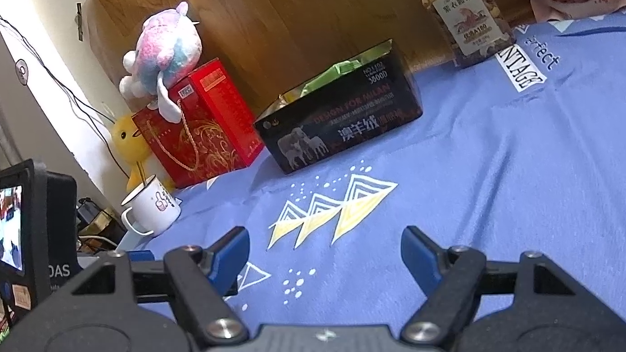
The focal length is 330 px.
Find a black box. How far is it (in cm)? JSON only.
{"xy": [306, 126], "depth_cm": 41.5}
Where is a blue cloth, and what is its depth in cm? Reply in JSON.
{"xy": [574, 167], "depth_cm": 17.7}
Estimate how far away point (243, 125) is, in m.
0.615
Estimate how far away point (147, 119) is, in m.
0.603
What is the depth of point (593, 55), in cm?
24.3
